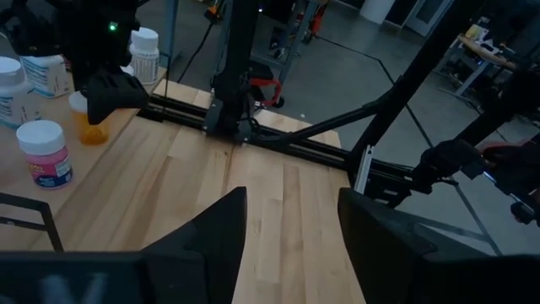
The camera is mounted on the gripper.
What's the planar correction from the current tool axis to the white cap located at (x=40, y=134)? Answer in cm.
Left 25.4 cm, then down 2.2 cm.

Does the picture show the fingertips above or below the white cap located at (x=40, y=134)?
Below.

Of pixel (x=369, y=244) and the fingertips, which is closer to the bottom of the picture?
Pixel (x=369, y=244).

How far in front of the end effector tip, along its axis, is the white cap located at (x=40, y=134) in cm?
~17.7 cm.

